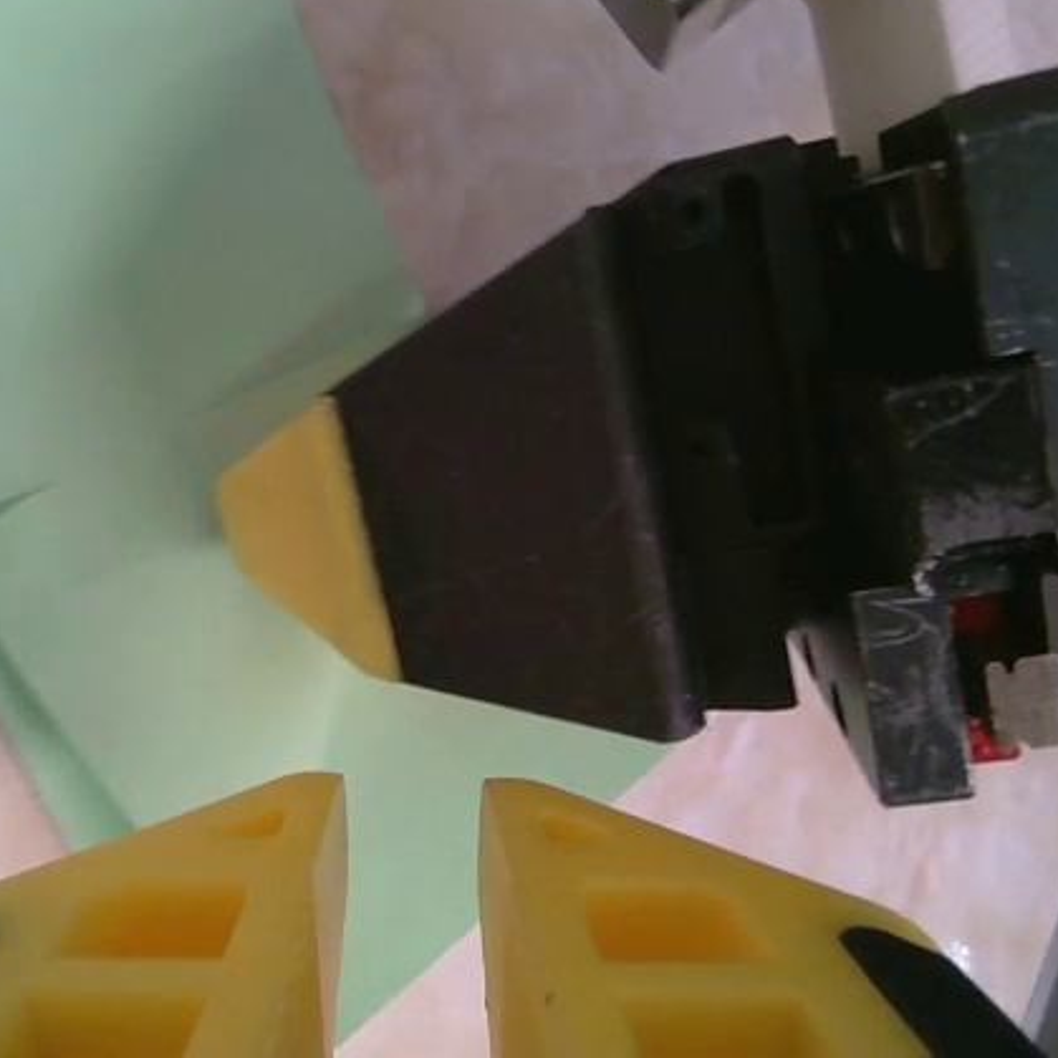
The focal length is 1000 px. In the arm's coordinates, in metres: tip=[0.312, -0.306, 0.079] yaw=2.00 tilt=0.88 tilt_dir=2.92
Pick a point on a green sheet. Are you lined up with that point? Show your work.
Green sheet: pixel (1, 92)
Going straight down, the gripper lands at: (154, 768)
Error right in the image ≈ -0.032 m
Error up in the image ≈ 0.097 m
Image right, in the arm's axes = (cos(yaw), sin(yaw)) = (cos(2.00), sin(2.00)) = (-0.416, 0.909)
Image up, in the arm's axes = (-sin(yaw), cos(yaw)) = (-0.909, -0.416)
Move = error right × image right + error up × image up = -0.032 × (-0.416, 0.909) + 0.097 × (-0.909, -0.416) = (-0.075, -0.069) m
New position = tip + move = (0.312, -0.306) + (-0.075, -0.069) = (0.237, -0.375) m
Distance to move = √((-0.075)² + (-0.069)²) = 0.102 m
Lined up (within 0.02 m)? 0.102 ≥ 0.02, so no
